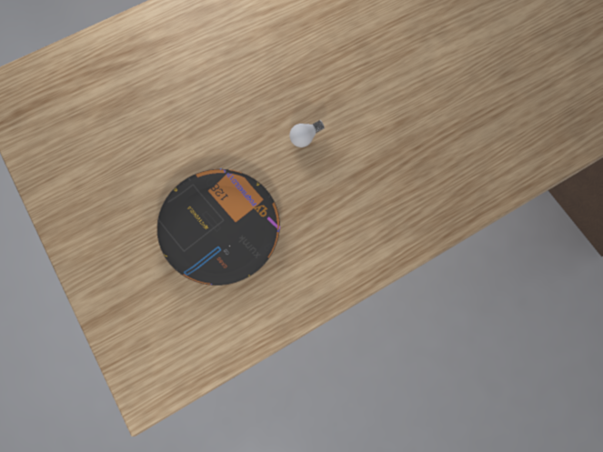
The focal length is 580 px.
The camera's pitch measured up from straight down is 19 degrees.
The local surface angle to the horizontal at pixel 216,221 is 0 degrees.
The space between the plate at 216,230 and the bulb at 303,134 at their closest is 8.5 cm.
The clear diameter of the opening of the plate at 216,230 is 18.0 cm.
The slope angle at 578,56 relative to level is 0 degrees.
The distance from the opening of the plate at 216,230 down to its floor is 1.6 cm.
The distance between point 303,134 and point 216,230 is 19.9 cm.
